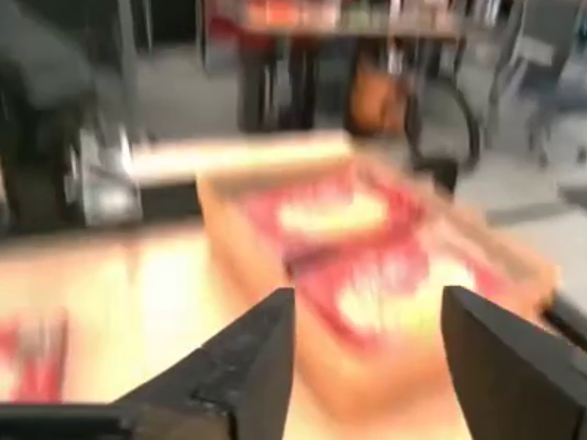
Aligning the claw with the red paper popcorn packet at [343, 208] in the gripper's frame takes 0.9 centimeters right and 8.5 centimeters down.
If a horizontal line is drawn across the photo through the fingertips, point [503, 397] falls below it.
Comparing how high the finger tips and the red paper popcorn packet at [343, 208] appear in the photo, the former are lower.
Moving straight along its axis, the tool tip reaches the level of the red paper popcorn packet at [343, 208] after 31.8 centimeters.
